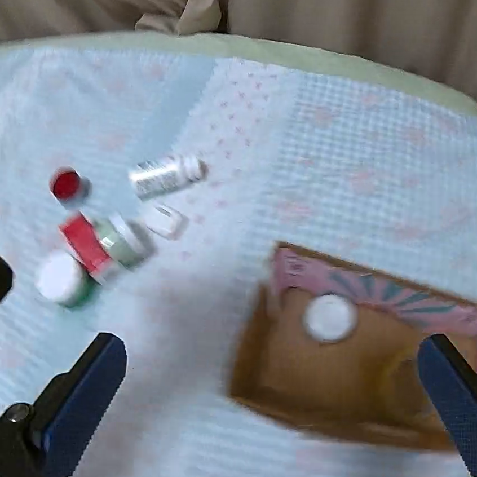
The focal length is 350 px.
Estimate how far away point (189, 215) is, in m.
0.49
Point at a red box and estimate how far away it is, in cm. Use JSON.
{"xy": [83, 241], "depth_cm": 43.4}
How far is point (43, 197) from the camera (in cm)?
50.8
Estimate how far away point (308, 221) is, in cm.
48.6
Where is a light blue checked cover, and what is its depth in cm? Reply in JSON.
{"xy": [354, 148], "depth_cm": 54.8}
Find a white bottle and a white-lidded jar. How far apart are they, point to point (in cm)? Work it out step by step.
White bottle: at (168, 176), depth ≈ 48.8 cm
White-lidded jar: at (328, 318), depth ≈ 37.6 cm
Offset across the image ≈ 27.8 cm
Depth offset = 48.8 - 37.6 = 11.2 cm
Straight-line distance = sqrt(offset across the image^2 + depth offset^2) = sqrt(27.8^2 + 11.2^2) = 30.0 cm
